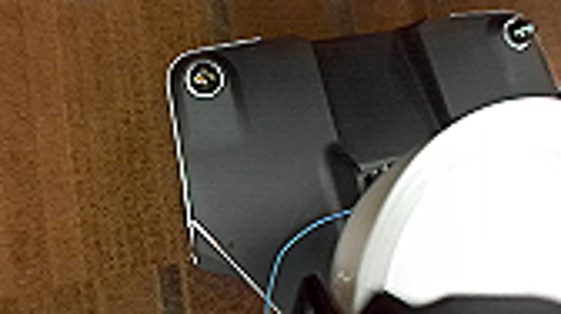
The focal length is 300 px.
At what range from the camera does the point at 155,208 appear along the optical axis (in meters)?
0.677

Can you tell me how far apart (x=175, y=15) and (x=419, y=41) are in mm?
549

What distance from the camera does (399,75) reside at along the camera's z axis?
533mm

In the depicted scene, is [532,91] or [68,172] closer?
[532,91]

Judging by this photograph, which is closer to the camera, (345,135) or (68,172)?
(345,135)

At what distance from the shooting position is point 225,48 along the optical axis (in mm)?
465

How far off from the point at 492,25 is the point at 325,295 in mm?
617

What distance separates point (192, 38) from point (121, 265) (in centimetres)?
54.1

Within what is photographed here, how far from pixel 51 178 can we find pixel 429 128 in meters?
0.762

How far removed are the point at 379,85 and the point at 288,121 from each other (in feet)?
0.616

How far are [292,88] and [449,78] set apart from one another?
0.879ft

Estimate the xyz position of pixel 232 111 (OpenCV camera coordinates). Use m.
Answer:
(-0.070, -0.066, 0.441)

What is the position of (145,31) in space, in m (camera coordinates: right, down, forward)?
(-0.316, -0.295, 0.710)

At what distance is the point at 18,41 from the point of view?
668 mm

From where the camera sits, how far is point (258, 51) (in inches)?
18.49

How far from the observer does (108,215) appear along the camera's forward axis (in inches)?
26.07

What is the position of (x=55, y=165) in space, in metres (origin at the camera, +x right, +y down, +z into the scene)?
(-0.489, 0.018, 0.657)

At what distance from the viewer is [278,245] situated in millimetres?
389

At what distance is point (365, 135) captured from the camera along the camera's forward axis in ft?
1.594

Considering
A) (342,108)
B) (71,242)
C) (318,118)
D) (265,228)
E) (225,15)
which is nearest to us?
(265,228)

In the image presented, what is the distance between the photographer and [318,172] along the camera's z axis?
1.400 feet

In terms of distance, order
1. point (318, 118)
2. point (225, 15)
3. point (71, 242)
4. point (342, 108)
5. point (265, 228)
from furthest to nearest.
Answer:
point (225, 15)
point (71, 242)
point (342, 108)
point (318, 118)
point (265, 228)
